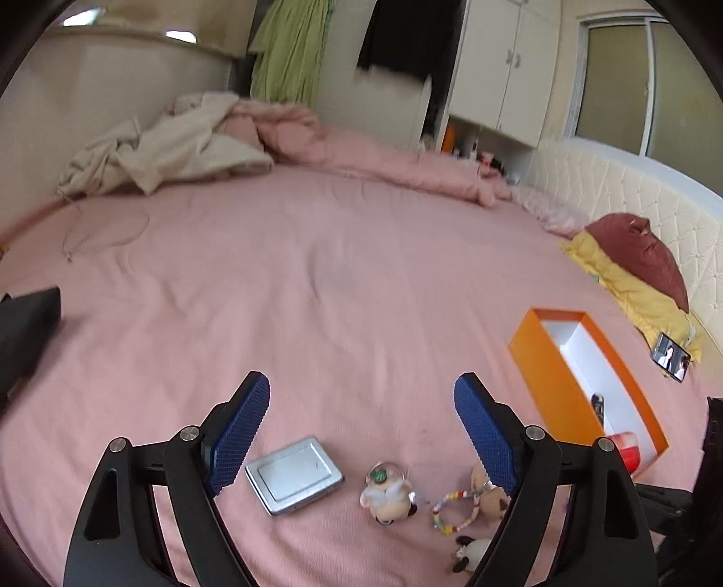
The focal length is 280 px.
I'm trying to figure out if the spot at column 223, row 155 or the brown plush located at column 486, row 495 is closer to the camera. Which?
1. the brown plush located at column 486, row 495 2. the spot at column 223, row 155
1
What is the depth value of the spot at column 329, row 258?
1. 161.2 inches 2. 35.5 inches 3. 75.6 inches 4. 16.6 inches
4
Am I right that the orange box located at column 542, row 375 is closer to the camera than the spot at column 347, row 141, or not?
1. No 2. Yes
2
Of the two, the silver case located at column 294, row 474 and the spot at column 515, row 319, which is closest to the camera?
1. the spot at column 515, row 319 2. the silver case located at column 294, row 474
2
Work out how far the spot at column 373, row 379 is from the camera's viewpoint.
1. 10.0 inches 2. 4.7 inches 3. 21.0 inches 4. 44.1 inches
1
